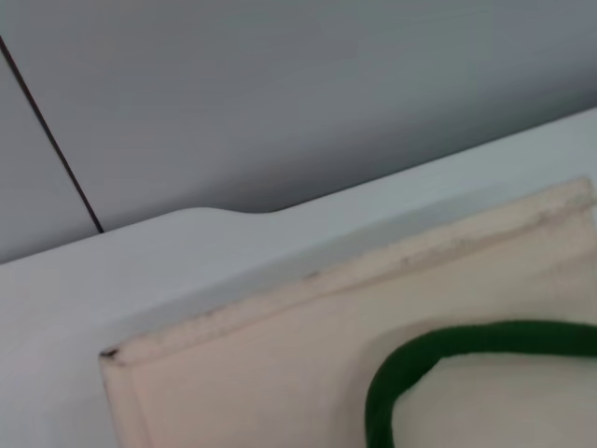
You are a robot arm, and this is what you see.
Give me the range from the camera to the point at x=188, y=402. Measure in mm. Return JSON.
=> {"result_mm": 265}
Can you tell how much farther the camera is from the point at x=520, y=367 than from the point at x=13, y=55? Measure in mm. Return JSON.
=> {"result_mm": 42}
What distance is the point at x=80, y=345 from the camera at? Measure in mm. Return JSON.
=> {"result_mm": 319}
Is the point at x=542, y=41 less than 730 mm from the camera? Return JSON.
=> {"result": true}
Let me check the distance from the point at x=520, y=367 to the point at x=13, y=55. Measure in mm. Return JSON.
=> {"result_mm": 275}
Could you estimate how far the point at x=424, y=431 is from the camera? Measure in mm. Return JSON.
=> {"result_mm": 272}
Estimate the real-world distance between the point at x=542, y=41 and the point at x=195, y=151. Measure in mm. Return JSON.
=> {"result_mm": 226}
